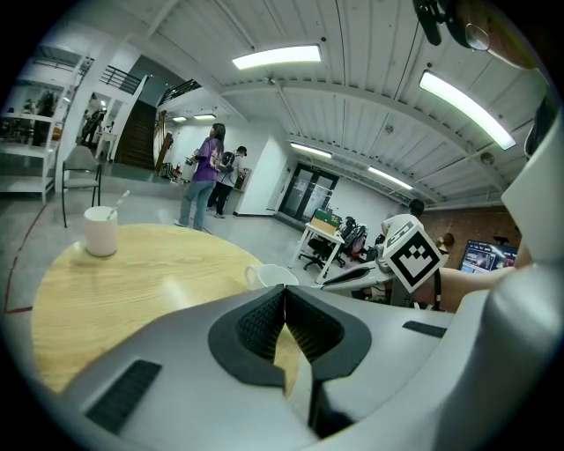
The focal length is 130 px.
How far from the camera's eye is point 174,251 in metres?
0.322

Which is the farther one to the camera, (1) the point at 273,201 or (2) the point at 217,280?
(1) the point at 273,201

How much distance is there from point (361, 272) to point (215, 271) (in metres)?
0.360

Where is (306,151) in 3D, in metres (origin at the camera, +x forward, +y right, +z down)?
(4.239, 0.799, -2.479)

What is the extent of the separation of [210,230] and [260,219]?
218.4 cm

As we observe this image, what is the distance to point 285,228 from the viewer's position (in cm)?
449.4

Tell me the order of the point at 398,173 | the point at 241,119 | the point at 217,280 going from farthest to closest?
1. the point at 241,119
2. the point at 398,173
3. the point at 217,280

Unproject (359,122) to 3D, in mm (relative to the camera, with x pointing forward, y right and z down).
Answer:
(2061, 1535, -2015)

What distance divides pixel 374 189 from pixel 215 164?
4995 mm

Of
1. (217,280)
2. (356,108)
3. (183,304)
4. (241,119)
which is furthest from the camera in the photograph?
(241,119)

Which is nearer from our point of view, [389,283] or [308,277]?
[389,283]

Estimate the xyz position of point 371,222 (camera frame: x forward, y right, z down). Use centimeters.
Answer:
(429.7, 319.1, -3.9)

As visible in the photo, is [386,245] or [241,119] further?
[241,119]

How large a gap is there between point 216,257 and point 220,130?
1.894m

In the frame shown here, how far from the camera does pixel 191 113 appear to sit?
12.634 feet

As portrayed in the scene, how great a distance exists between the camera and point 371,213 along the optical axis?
4.291m

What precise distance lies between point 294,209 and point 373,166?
2958mm

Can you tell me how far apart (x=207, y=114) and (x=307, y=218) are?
502.8cm

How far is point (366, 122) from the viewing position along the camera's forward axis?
1964 mm

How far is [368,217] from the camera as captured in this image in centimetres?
431.9

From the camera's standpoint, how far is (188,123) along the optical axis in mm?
4400

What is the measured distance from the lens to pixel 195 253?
36.8cm

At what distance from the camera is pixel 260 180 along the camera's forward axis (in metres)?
3.788
